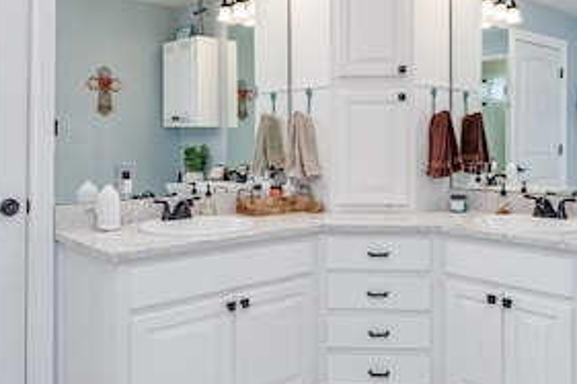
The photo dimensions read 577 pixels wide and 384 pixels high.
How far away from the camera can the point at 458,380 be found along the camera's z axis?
2442 mm

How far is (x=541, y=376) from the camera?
2.16 m

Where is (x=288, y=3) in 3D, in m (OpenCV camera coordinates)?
(0.00, -1.01, 2.92)

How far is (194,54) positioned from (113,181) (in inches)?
28.4

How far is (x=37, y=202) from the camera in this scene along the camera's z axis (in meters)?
2.23

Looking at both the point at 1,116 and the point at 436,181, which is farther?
the point at 436,181

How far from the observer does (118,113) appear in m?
2.44

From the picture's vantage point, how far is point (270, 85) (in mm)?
2942

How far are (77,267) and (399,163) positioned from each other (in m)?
1.53

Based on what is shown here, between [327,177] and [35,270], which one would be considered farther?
[327,177]

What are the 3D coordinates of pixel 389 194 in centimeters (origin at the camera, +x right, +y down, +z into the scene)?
(50, 0, 281)

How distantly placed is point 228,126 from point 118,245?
1041 millimetres

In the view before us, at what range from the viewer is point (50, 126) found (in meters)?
2.23

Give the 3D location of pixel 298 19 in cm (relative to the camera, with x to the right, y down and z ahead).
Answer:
(5, -91, 288)

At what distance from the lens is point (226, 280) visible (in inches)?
86.5

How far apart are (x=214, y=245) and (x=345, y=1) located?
4.62 ft

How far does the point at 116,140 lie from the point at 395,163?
132 cm

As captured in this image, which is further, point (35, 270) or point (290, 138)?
point (290, 138)

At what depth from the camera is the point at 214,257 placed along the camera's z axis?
7.05 feet

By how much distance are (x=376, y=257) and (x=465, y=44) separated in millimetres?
1229

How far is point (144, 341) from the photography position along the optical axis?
6.59 ft
